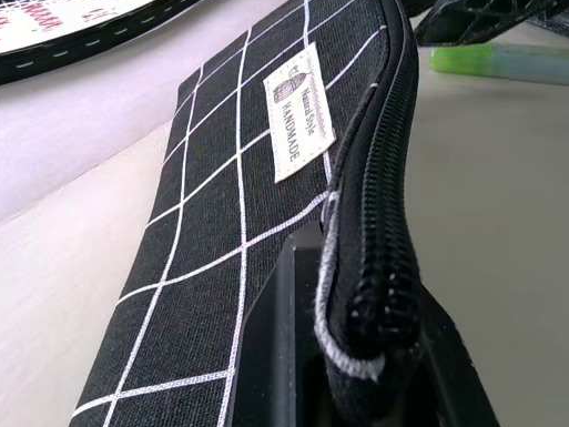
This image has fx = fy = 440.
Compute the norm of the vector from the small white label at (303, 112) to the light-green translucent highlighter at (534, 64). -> 174 mm.
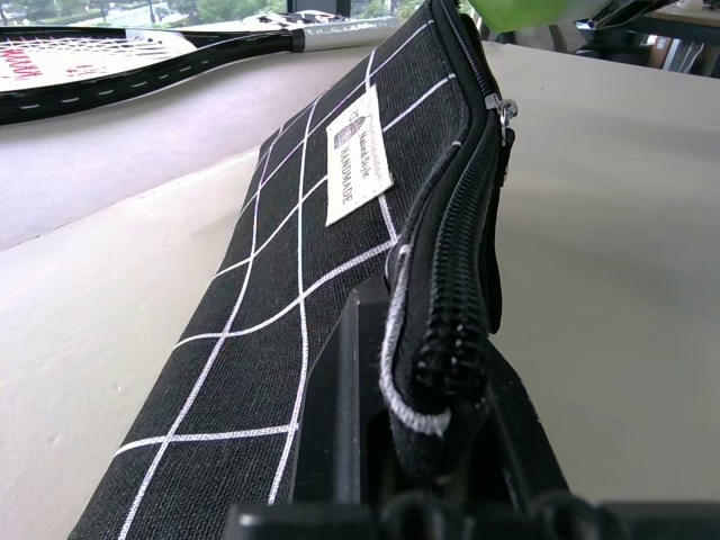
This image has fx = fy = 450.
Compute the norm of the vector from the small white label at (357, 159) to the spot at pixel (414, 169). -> 33 mm.
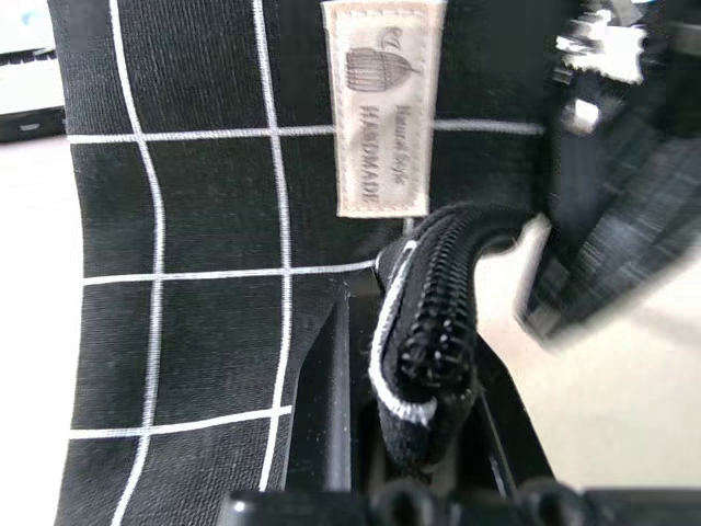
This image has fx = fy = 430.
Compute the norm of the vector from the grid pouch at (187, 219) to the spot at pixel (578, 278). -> 109 mm.
